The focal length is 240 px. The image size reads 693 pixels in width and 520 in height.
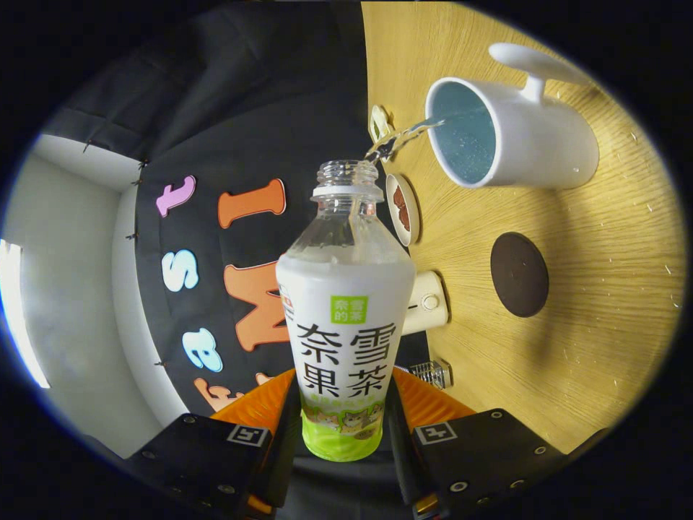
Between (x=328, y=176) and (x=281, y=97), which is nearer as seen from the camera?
(x=328, y=176)

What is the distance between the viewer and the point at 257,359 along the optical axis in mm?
766

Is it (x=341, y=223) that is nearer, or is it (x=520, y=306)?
(x=341, y=223)

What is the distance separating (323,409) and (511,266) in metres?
0.232

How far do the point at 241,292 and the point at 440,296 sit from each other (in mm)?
666

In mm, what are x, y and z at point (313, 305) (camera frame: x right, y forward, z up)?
(-11, 80, -18)

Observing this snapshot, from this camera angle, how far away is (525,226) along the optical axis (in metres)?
0.174

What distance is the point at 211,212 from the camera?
0.836 metres

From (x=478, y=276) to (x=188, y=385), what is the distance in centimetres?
133.9

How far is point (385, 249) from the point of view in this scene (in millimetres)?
85

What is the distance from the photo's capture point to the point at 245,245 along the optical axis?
79.7 centimetres

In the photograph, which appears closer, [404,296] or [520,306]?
[404,296]

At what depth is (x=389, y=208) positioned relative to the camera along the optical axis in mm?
725

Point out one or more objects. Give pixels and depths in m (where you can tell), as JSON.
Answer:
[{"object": "labelled bottle", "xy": [345, 310], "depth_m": 0.079}, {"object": "white cup", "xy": [517, 133]}, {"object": "thin clear stream", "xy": [402, 136]}, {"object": "dark round coaster", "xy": [520, 274], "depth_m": 0.193}]

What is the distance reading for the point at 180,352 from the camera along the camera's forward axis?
33.17 inches

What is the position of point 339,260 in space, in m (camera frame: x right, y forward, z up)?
(-0.002, 0.079, 0.000)

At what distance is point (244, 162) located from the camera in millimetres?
834

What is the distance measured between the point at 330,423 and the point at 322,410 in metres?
0.013
